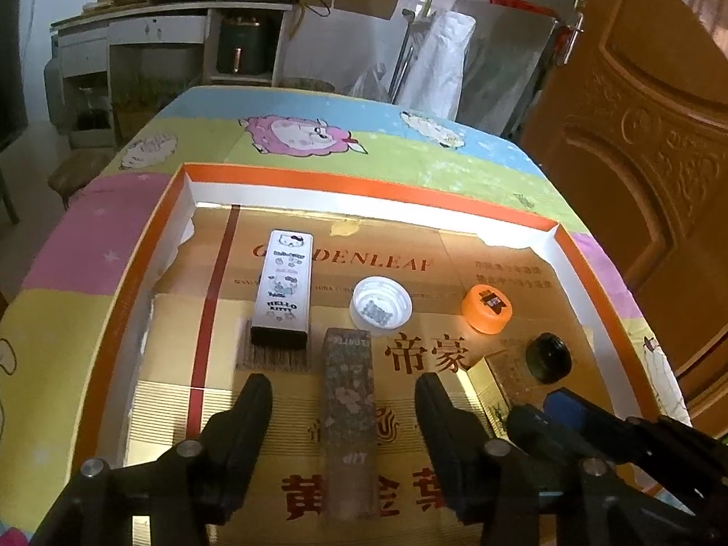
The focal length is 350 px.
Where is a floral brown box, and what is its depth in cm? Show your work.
Position in the image: (348, 422)
Edge pixels: (319, 427), (377, 424)
Size in pixels = sqrt((377 - 319)^2 + (427 - 424)^2) = 58 px
True size ≈ 2.1 cm
Depth = focal length * true size / size in pixels = 350 * 2.1 / 58 = 12.7 cm
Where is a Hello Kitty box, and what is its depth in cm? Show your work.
Position in the image: (284, 287)
Edge pixels: (258, 287), (310, 291)
Size in pixels = sqrt((310 - 258)^2 + (291 - 287)^2) = 52 px
True size ≈ 2.5 cm
Depth = focal length * true size / size in pixels = 350 * 2.5 / 52 = 16.8 cm
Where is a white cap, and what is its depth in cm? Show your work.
Position in the image: (381, 305)
Edge pixels: (352, 292), (409, 320)
Size in pixels = sqrt((409 - 352)^2 + (320 - 292)^2) = 64 px
True size ≈ 3.1 cm
Depth = focal length * true size / size in pixels = 350 * 3.1 / 64 = 17.0 cm
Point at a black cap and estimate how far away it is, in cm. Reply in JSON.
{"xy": [549, 357], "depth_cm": 17.2}
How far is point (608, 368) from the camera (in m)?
0.187
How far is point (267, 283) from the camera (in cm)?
16.1
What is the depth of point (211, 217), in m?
0.210
